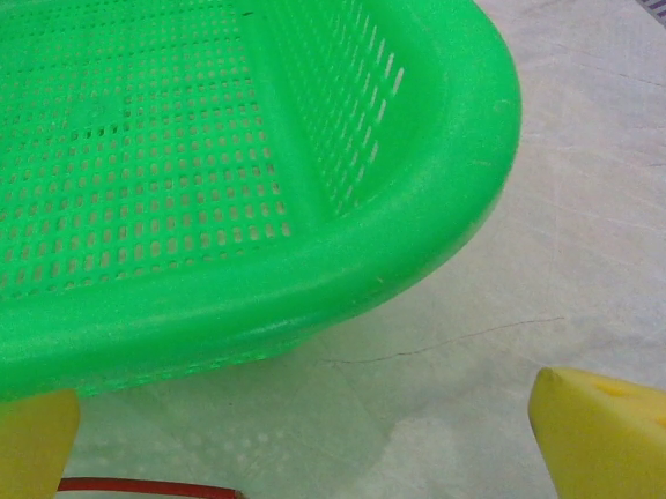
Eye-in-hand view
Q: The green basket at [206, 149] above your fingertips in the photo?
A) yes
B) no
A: A
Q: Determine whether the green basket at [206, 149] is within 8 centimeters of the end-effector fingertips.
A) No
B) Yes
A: A
